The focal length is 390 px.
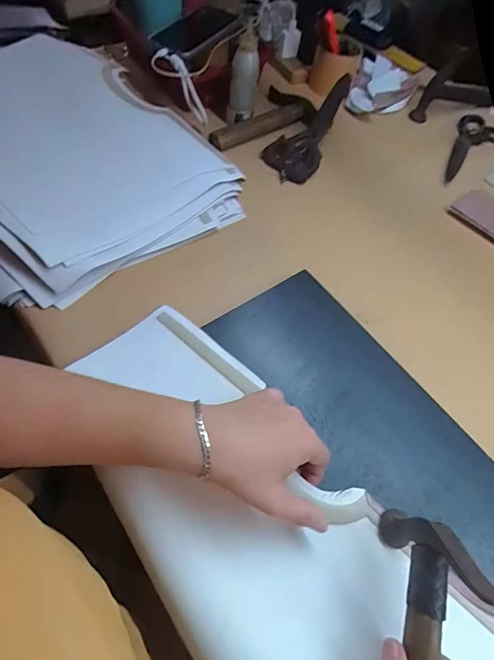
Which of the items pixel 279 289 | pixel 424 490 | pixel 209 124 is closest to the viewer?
pixel 424 490

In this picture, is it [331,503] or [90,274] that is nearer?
[331,503]

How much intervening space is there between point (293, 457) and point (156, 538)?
0.133 meters

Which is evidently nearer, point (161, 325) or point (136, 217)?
point (161, 325)

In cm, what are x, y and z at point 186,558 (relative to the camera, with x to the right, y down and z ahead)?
(-4.9, 18.6, 31.4)

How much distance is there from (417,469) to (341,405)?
91mm

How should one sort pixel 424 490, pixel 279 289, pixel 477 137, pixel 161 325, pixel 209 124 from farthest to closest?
pixel 477 137
pixel 209 124
pixel 279 289
pixel 161 325
pixel 424 490

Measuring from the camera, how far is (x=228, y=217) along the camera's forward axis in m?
0.526

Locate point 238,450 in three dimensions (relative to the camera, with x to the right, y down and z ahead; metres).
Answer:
(-0.006, 0.088, 0.280)

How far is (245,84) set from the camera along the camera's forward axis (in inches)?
21.94

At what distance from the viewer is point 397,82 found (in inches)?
28.87

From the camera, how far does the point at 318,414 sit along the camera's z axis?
38.4cm

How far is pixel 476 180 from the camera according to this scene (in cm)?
65.7

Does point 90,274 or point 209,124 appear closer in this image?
point 90,274

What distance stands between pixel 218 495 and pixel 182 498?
29 mm

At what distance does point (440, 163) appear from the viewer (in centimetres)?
62.7

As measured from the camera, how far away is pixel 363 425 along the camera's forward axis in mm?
385

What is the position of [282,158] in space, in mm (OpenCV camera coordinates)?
(55, -264, 595)

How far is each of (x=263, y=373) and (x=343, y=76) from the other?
20.57 inches

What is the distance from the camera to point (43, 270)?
1.358 ft

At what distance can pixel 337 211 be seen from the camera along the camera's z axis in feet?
1.922

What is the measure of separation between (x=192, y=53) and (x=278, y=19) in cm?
25.3

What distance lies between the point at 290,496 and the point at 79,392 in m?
0.174
